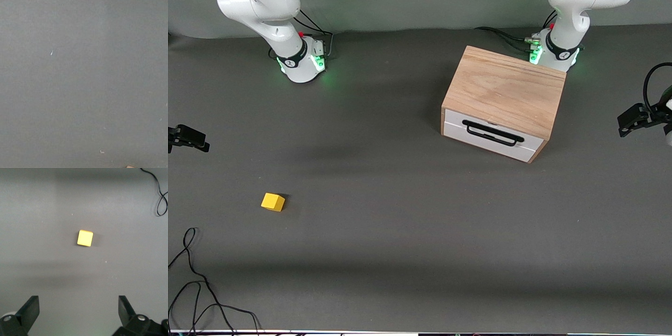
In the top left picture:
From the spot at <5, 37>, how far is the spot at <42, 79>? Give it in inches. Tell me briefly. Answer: distance from the spot at <5, 37> to the spot at <42, 79> is roughly 4.0 inches
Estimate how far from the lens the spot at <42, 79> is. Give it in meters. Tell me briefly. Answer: In camera coordinates, the spot at <42, 79> has a depth of 0.586 meters.
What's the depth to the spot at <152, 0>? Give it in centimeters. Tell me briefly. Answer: Relative to the camera, the spot at <152, 0> sits at a depth of 58.3 centimeters.
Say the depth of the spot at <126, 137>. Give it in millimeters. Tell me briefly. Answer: From the lens, the spot at <126, 137> is about 591 millimeters away.
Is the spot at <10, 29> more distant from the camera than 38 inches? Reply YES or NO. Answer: NO
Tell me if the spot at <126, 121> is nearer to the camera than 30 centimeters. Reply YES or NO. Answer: NO
